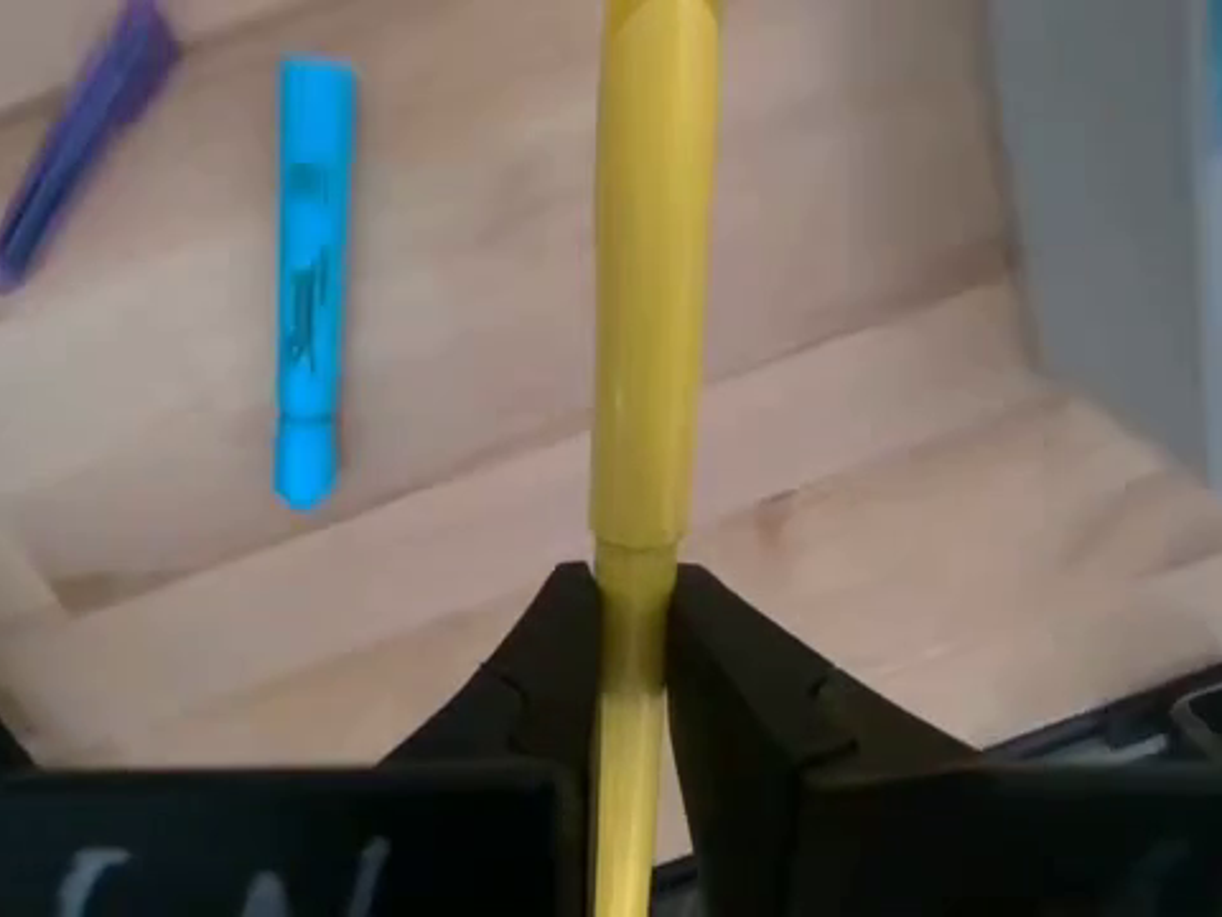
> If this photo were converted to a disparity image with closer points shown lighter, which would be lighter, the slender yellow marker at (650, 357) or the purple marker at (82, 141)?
The slender yellow marker
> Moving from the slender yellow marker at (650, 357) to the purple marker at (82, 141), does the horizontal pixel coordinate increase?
No
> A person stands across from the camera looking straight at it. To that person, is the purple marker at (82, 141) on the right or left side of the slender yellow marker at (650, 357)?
Right
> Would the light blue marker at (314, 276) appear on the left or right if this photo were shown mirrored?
Right
